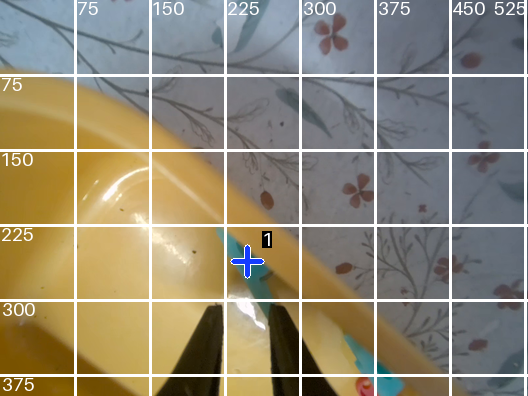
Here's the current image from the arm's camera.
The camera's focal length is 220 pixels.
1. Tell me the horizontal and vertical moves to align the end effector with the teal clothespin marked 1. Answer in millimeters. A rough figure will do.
That's 1 mm right and 22 mm up.
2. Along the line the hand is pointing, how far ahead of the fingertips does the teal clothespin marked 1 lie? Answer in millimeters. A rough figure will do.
It's 9 mm.
